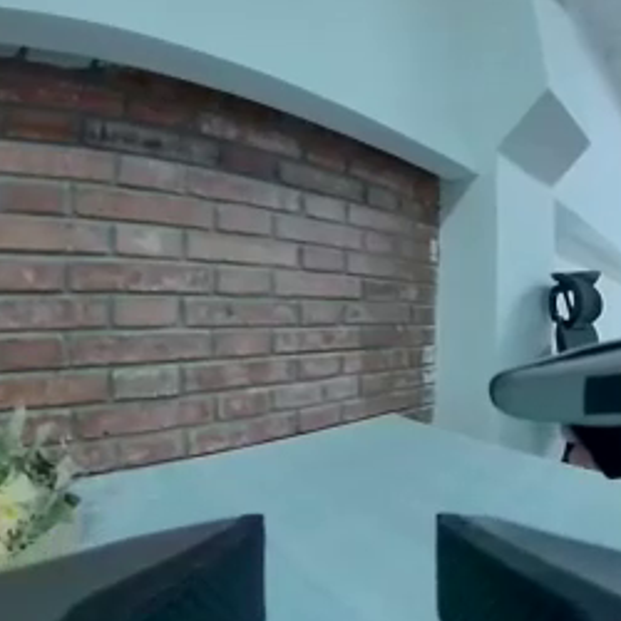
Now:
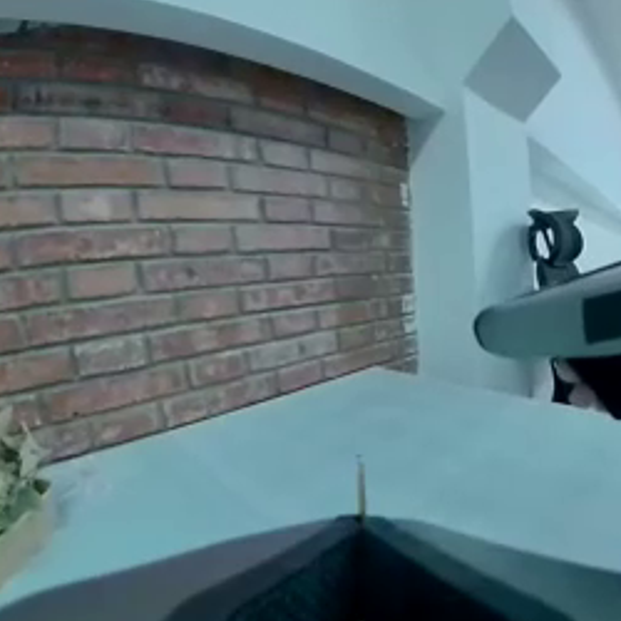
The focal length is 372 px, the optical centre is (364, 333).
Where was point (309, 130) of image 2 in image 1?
[349, 186]
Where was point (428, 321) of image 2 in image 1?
[446, 373]
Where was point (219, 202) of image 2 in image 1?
[262, 248]
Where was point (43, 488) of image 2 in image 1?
[74, 502]
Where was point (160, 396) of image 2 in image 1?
[186, 424]
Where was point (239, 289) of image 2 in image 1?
[272, 330]
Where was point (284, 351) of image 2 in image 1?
[307, 392]
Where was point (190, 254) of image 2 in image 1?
[230, 294]
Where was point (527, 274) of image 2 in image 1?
[546, 334]
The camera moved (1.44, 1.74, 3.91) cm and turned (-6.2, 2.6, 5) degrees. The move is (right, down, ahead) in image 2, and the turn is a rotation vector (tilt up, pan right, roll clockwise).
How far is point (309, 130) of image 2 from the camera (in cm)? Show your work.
Same point in image 1: (349, 186)
Lens distortion: too large to triangulate
Depth by eye ~ 76.6 cm
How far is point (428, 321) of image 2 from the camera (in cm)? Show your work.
Same point in image 1: (446, 373)
Lens distortion: small
Without the rotation = (446, 373) rotated by (6.2, -2.6, -5) degrees = (430, 326)
Parallax in y = 326 - 321 = 5 px, too small to triangulate
Depth by eye ~ 107.1 cm
